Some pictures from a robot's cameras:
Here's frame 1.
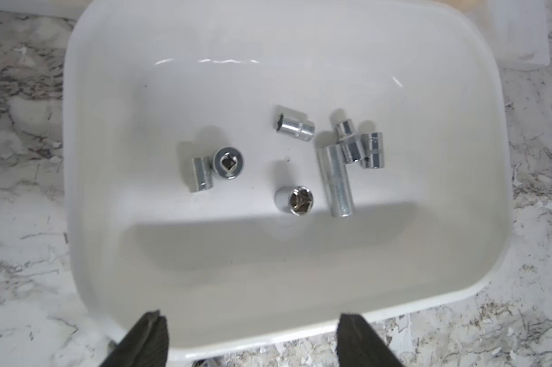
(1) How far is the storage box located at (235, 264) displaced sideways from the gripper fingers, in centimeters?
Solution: left: 1.0 centimeters
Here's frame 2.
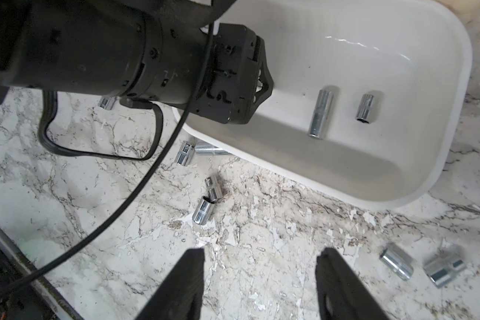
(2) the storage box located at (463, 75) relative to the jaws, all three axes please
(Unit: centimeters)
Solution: right: 15.0 centimeters, up: 3.6 centimeters, forward: 11.4 centimeters
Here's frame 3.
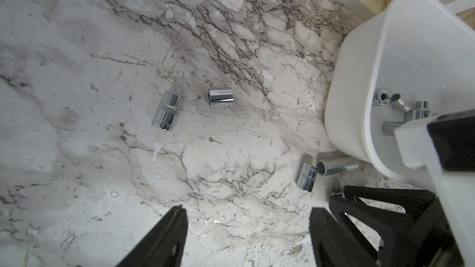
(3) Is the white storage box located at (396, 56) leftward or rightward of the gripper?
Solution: right
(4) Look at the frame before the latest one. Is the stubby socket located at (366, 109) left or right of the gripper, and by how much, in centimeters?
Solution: right: 10.9 centimeters
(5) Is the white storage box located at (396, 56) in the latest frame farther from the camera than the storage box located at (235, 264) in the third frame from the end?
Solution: yes
